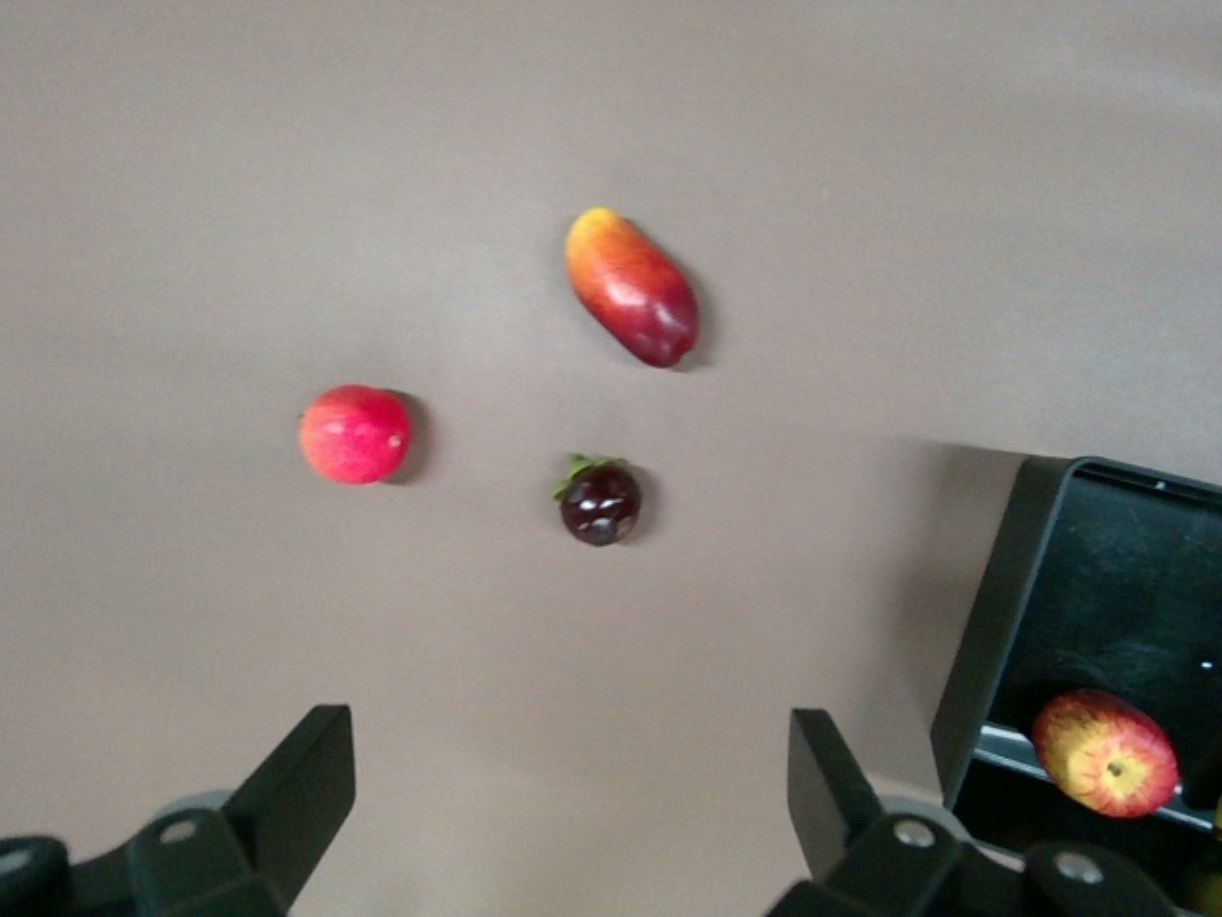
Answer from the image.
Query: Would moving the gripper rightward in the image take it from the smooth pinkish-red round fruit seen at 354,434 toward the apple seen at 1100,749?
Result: yes
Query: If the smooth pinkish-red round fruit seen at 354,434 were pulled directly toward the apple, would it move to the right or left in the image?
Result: right
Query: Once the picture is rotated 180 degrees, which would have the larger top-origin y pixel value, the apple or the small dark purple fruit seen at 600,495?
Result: the small dark purple fruit
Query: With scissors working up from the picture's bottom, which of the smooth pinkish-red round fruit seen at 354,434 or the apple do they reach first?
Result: the apple
